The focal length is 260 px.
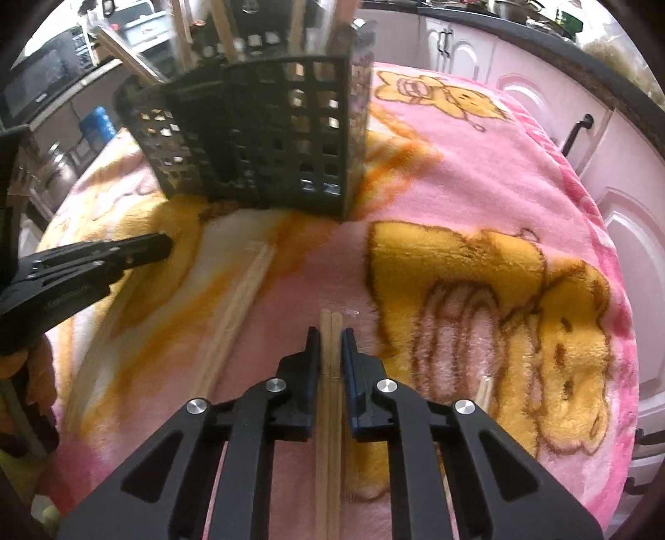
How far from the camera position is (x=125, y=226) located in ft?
0.590

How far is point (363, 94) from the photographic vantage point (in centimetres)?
11.3

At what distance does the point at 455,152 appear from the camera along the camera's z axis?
198 millimetres

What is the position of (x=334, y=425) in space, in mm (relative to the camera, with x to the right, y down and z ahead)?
(2, 71, 104)

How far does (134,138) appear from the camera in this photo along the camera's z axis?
13.5 cm

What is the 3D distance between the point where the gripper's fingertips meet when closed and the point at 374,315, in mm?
27

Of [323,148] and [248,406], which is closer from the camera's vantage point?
[248,406]

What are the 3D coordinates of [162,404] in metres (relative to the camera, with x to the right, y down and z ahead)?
(-0.097, 0.076, 0.109)

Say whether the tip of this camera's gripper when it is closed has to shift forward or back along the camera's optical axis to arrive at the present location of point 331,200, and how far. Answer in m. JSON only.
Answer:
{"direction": "forward", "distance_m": 0.019}

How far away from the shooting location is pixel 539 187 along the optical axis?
0.177m

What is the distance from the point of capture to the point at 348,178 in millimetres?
137

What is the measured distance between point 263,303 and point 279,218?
0.057m

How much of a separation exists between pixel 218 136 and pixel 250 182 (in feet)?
0.130

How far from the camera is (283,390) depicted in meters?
0.071

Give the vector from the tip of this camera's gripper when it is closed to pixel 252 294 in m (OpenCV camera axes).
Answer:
(-0.045, -0.025, 0.009)

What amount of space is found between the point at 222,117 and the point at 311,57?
0.064m

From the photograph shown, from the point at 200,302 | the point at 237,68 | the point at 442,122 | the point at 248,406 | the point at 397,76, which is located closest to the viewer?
the point at 248,406

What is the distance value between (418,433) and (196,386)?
116mm

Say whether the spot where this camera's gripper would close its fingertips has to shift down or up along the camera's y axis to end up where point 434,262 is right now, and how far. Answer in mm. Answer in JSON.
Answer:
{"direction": "up", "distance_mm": 43}

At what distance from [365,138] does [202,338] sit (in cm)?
16.3

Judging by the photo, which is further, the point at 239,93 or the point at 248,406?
the point at 239,93

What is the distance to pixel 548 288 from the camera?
0.120 metres

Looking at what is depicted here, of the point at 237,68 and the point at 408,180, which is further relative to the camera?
the point at 408,180

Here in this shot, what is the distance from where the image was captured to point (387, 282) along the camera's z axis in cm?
13.7

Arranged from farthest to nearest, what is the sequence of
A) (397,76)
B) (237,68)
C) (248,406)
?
(397,76)
(237,68)
(248,406)

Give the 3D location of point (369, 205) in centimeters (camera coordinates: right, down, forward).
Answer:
(2.6, -4.6, 16.6)

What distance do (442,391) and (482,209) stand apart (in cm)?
13.3
